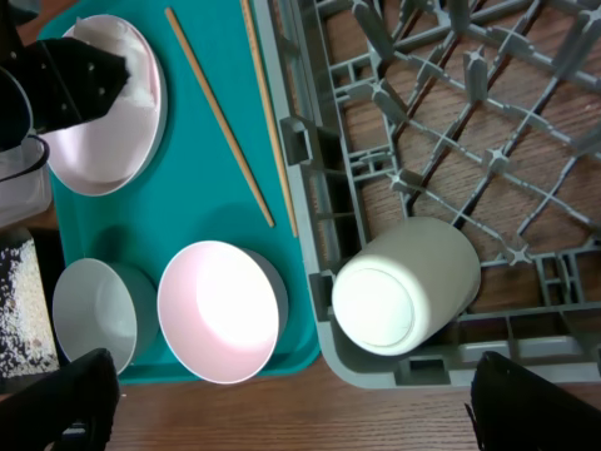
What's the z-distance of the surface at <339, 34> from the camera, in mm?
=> About 331 millimetres from the camera.
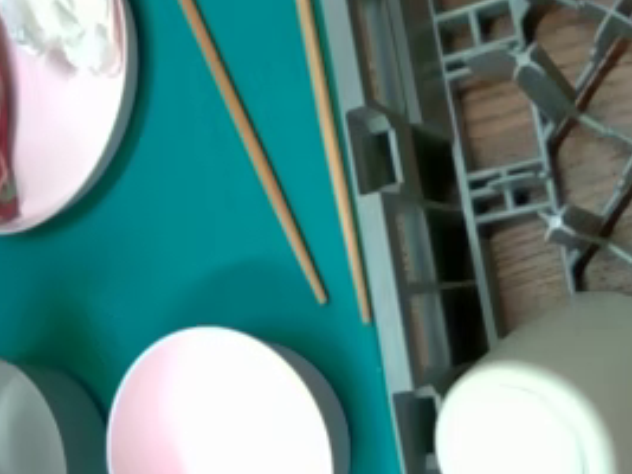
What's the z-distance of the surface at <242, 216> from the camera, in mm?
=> About 395 millimetres from the camera.
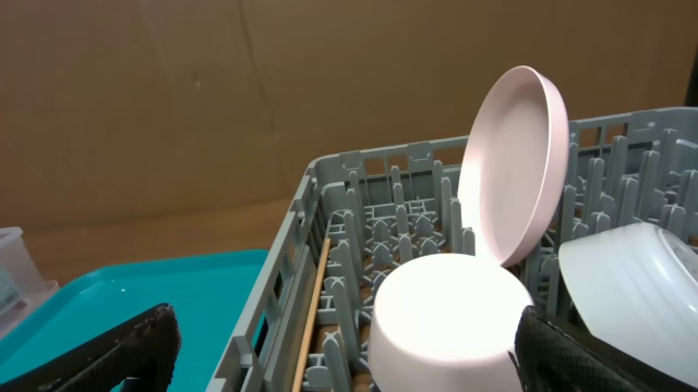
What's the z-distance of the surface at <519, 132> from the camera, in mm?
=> About 332 millimetres from the camera.
